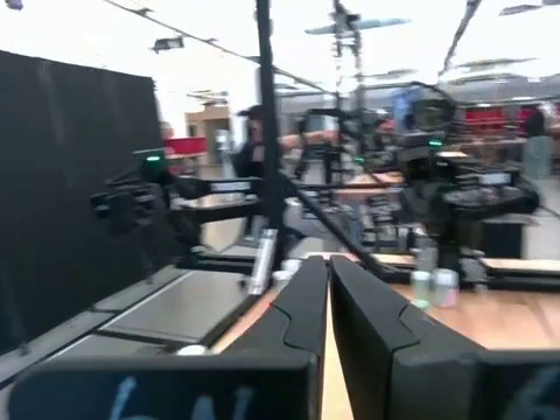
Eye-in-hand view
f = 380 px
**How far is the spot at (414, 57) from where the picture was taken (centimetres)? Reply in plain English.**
That's 397 cm.

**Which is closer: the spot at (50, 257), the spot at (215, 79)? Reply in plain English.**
It looks like the spot at (50, 257) is nearer.

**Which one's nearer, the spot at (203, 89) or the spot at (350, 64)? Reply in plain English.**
I'd say the spot at (350, 64).

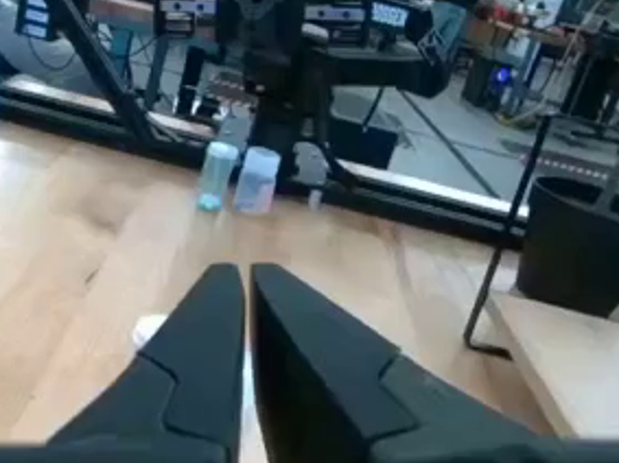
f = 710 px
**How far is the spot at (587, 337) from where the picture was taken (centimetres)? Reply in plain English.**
That's 53 cm.

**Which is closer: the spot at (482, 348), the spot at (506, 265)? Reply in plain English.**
It looks like the spot at (482, 348) is nearer.

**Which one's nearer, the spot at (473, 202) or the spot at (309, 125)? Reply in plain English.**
I'd say the spot at (309, 125).

